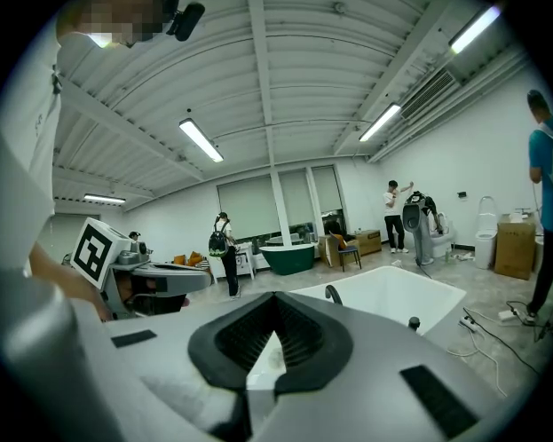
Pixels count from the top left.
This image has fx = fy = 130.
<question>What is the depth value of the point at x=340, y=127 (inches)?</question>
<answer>89.3 in</answer>
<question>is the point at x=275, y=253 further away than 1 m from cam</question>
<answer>Yes</answer>
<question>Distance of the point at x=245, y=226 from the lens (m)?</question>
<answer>3.401 m</answer>
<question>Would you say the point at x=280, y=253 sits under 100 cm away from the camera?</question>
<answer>No</answer>
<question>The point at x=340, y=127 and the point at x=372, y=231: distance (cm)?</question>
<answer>244.7 cm</answer>
